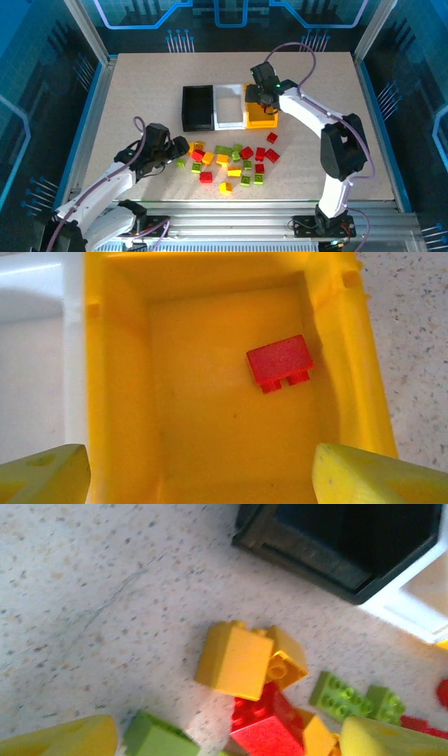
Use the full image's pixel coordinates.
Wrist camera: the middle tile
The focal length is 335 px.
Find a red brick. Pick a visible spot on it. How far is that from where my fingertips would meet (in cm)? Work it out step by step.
Where the fingertips would meet: pixel (200, 460), depth ≈ 9.3 cm
Red brick: pixel (279, 362), depth ≈ 17.7 cm
Ahead = object depth - fingertip depth = 17.7 - 9.3 = 8.4 cm
Right of the fingertips ≈ 4.3 cm
Down from the fingertips ≈ -2.1 cm
Straight-line distance = √(ahead² + right² + down²) = √(8.4² + 4.3² + (-2.1)²) = 9.7 cm
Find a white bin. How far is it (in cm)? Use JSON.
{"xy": [6, 350], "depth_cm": 23.5}
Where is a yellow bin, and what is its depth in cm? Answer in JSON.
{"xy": [117, 384], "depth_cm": 15.5}
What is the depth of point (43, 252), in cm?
15.9
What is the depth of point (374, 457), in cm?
7.9
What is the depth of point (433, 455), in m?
0.190
